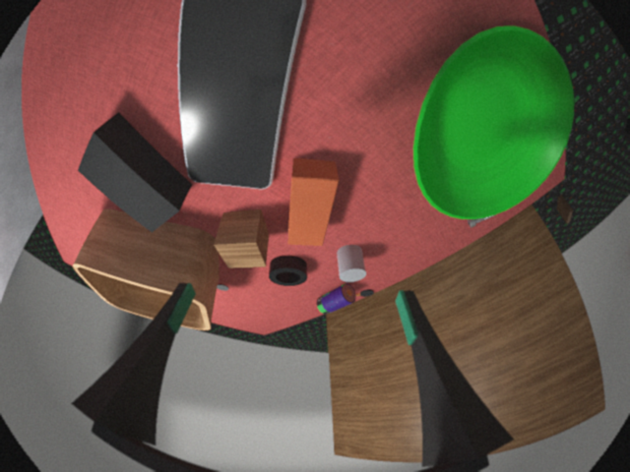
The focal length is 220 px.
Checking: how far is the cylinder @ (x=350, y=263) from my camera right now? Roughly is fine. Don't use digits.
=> twenty-five centimetres
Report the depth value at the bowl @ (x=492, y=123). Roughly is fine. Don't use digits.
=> thirteen centimetres
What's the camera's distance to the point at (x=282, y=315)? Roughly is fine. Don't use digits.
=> forty-six centimetres
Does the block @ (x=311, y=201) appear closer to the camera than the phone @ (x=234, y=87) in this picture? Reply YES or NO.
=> NO
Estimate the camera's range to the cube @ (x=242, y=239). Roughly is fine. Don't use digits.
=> nineteen centimetres
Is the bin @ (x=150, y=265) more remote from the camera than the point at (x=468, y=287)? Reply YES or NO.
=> NO
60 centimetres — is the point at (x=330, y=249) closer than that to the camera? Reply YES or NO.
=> YES
